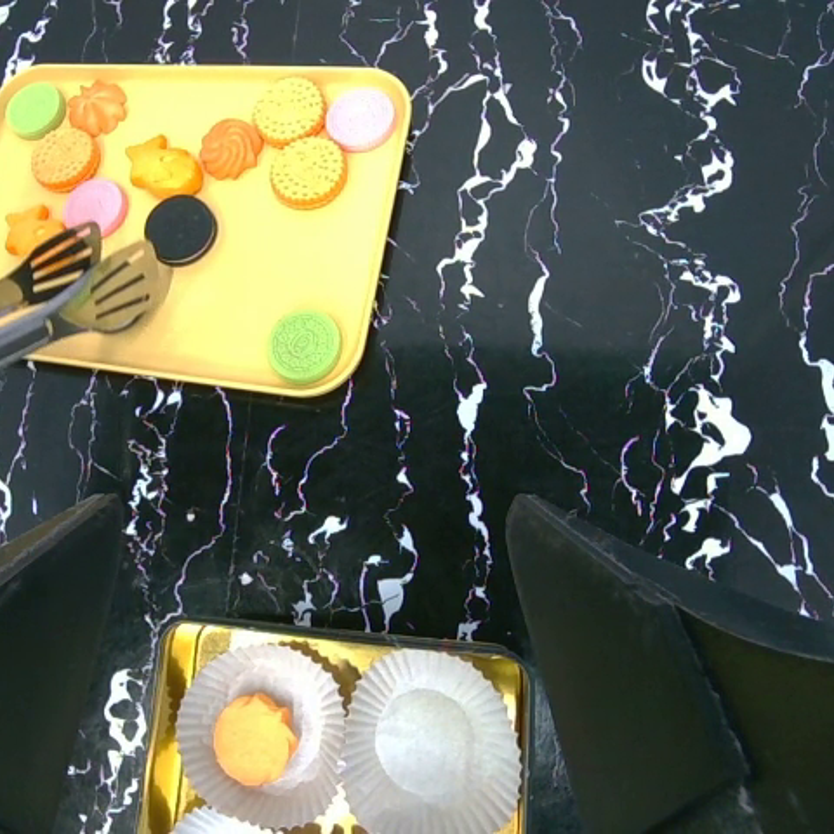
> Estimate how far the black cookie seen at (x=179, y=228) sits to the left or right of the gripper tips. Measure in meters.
left: 0.086 meters
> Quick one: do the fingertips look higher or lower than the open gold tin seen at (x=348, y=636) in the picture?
higher
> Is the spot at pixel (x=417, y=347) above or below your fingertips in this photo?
above
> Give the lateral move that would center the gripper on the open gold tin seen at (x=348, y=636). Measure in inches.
right: 0.6 inches
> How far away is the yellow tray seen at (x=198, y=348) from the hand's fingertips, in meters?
0.285 meters
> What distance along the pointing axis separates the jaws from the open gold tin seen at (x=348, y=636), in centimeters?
5.3 centimeters
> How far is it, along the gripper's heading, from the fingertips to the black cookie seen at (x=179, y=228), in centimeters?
29.3 centimeters
